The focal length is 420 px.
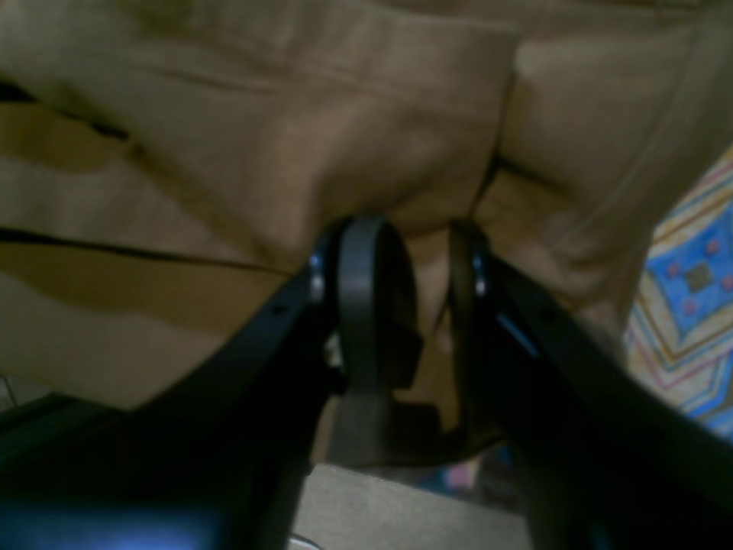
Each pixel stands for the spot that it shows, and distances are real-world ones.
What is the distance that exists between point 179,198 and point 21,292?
5.7 centimetres

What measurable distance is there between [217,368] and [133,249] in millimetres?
72

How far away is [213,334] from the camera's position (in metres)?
0.121

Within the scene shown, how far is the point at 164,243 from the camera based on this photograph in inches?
4.76

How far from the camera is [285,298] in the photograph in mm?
87

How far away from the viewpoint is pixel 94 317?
12.8cm

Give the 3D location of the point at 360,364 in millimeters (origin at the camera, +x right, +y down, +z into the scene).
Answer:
(-1, 20, 93)

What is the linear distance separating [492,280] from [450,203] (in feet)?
0.085

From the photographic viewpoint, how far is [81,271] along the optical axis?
0.421 ft

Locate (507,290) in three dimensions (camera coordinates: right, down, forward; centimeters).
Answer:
(2.9, 0.3, 8.3)

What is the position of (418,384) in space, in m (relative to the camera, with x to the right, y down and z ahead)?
(0.014, 0.028, 0.108)

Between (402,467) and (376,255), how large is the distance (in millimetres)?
58

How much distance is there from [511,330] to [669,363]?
0.083 meters

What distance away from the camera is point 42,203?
12.4 cm

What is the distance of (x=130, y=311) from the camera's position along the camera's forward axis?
4.98 inches

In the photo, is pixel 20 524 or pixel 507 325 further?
pixel 507 325

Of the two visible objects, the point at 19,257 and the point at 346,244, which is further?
the point at 19,257

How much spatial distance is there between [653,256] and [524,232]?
0.171 feet

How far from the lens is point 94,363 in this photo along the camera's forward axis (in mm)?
128

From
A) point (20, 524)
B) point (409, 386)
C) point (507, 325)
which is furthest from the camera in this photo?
point (409, 386)

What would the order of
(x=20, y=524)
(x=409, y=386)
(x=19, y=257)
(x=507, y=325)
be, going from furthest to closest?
(x=19, y=257), (x=409, y=386), (x=507, y=325), (x=20, y=524)

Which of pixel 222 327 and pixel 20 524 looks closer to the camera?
pixel 20 524

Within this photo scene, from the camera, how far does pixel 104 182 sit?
0.402 ft
